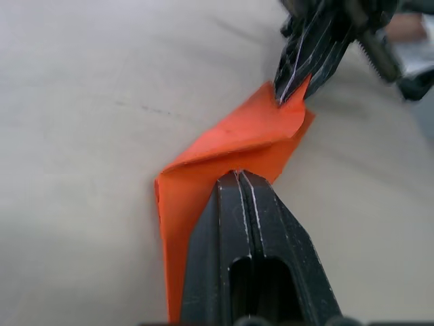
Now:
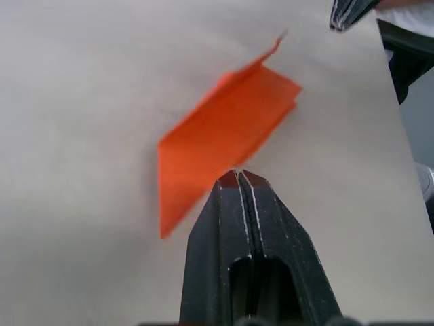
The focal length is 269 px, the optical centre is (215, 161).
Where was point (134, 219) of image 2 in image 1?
[101, 264]
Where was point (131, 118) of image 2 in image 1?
[109, 119]
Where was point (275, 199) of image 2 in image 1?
on the gripper
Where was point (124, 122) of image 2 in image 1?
[98, 123]
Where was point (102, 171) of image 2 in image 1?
[56, 188]
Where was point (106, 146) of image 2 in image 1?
[69, 152]
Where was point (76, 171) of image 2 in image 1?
[14, 186]
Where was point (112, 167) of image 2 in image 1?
[73, 182]
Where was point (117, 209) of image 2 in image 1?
[75, 248]
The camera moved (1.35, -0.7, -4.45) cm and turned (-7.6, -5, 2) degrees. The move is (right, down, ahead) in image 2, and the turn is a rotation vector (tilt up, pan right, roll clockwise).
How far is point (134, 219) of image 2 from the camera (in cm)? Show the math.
Same point in image 1: (101, 264)
Lens distortion: small
Corrected for the turn = (101, 264) rotated by (7.6, 5, -2) degrees = (134, 226)
Parallax in y = 226 - 219 = 7 px, too small to triangulate
Depth by eye ≈ 13.1 cm
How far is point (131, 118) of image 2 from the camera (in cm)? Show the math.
Same point in image 1: (109, 119)
Lens distortion: small
Corrected for the turn = (109, 119) rotated by (7.6, 5, -2) degrees = (131, 87)
Parallax in y = 87 - 118 = -31 px
Pixels from centre = 87 - 161 = -74 px
Depth = (focal length * move down - pixels from centre * move ahead) / parallax = (269 * (-0.7) - (-74) * (-4.45)) / (-31) = (-188.3 - 329.3) / (-31) = -517.6 / (-31) = 16.7 cm
